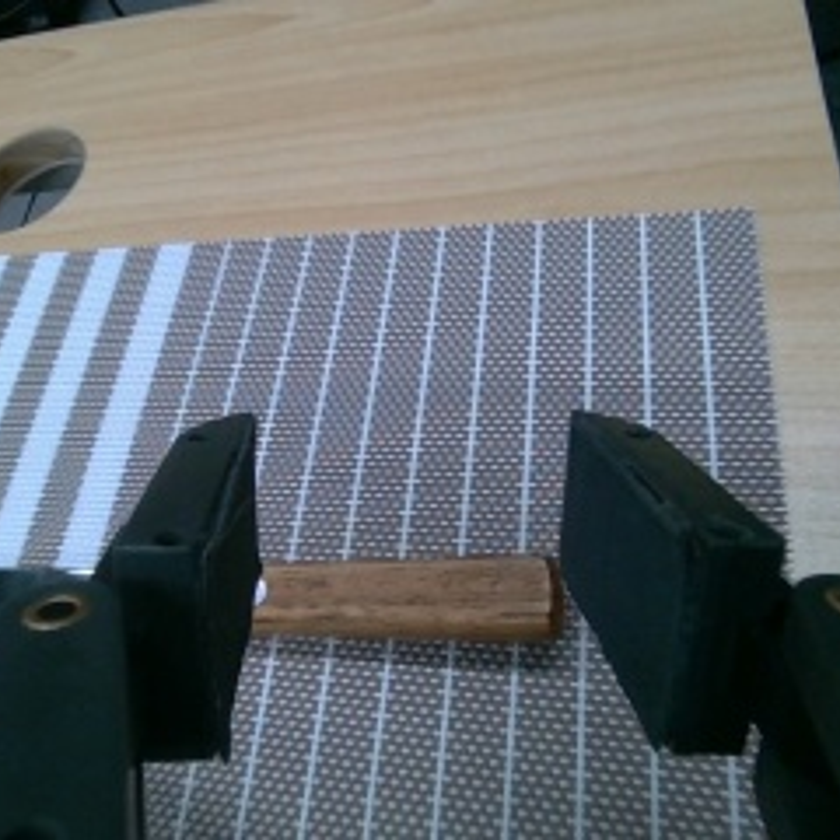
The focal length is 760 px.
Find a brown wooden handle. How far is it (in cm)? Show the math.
Location: (467, 600)
Opposite edges: (407, 561), (407, 638)
Span in pixels = 638 − 561 = 77 px
Physical span ≈ 1.5 cm
Depth = focal length × physical span ÷ span in pixels = 760 × 1.5 ÷ 77 = 14.8 cm
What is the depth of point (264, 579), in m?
0.161
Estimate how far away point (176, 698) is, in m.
0.075
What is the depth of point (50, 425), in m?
0.211
